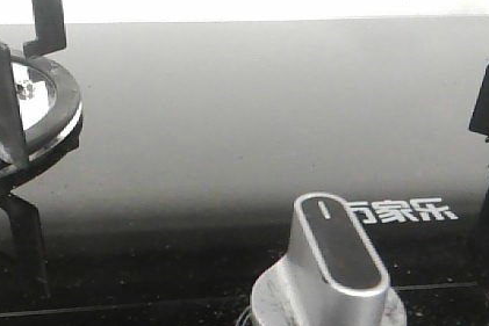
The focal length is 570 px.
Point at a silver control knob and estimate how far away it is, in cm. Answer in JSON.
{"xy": [330, 288], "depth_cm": 14.0}
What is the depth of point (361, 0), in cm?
58.9
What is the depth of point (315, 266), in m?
0.147
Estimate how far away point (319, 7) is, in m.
0.589
